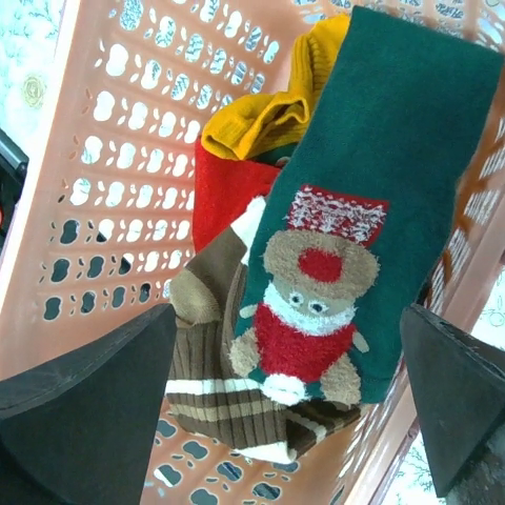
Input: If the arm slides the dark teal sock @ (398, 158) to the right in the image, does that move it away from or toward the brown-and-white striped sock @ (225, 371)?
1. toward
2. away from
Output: 2. away from
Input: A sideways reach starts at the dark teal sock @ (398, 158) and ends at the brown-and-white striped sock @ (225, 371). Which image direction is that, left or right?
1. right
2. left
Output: 2. left
